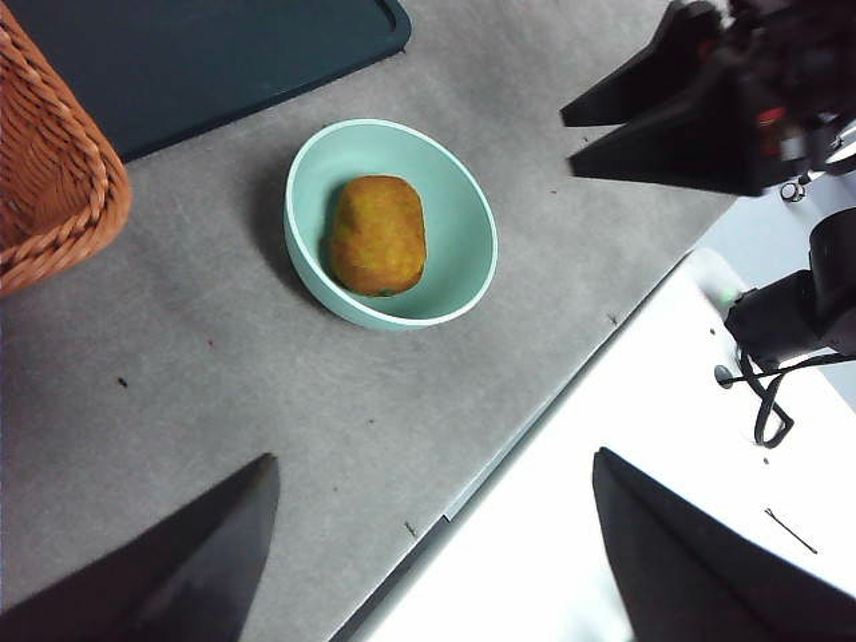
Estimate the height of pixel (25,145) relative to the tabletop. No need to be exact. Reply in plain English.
It's 0.04 metres up.
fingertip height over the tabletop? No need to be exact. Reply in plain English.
The drop is 0.20 metres.
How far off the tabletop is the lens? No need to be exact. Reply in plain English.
It's 0.31 metres up.
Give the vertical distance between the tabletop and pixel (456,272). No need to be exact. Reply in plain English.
Its height is 0.03 metres.
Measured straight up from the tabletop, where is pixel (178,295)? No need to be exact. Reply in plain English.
Its height is 0.00 metres.
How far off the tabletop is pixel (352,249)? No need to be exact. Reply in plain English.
It's 0.03 metres up.
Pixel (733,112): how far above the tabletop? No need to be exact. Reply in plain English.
It's 0.19 metres up.
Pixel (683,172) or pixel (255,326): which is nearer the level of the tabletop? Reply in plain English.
Pixel (255,326) is lower.
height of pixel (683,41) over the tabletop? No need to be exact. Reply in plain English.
It's 0.17 metres up.
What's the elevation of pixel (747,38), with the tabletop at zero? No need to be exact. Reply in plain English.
Its height is 0.20 metres.
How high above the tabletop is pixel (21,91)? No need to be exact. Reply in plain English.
It's 0.06 metres up.
